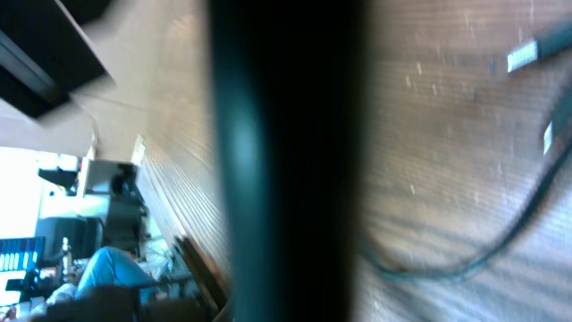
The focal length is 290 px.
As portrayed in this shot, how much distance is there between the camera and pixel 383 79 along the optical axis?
0.701 ft

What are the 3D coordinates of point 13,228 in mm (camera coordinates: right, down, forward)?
(-2552, 652, 2720)

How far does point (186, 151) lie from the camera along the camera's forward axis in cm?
51.6

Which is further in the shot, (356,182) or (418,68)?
(356,182)

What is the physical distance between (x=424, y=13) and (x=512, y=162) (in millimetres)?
112

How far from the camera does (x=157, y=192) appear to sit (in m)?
0.622

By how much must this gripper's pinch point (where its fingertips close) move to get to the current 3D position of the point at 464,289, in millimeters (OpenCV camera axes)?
(99, 36, 62)

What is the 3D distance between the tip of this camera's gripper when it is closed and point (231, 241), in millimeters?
278

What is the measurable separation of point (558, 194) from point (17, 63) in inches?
8.15

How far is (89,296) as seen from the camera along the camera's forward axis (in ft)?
0.864

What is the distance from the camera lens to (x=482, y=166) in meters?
0.158

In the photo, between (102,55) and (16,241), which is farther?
(16,241)

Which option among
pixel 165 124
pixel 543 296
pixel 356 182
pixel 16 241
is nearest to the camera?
pixel 543 296

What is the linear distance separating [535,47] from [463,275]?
0.125 meters

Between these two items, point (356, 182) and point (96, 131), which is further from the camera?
point (96, 131)

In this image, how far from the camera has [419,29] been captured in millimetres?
196

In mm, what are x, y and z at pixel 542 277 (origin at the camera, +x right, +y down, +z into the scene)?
(120, 55, 133)

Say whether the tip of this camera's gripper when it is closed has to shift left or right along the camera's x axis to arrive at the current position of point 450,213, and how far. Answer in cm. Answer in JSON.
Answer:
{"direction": "right", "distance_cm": 9.7}

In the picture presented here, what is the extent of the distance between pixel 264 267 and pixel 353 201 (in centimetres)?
12.8

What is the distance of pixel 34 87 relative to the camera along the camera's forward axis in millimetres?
80

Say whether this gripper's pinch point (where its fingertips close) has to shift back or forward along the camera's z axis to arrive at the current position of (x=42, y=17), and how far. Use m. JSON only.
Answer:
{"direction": "back", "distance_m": 0.027}

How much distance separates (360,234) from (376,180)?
0.138 ft

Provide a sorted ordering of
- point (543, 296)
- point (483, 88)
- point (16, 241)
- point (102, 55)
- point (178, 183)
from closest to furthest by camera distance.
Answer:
point (543, 296)
point (483, 88)
point (178, 183)
point (102, 55)
point (16, 241)

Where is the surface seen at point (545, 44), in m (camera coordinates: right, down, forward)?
(0.130, -0.057, 0.143)

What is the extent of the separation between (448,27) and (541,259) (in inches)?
5.49

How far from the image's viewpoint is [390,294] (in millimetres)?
66

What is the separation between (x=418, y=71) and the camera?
0.634 ft
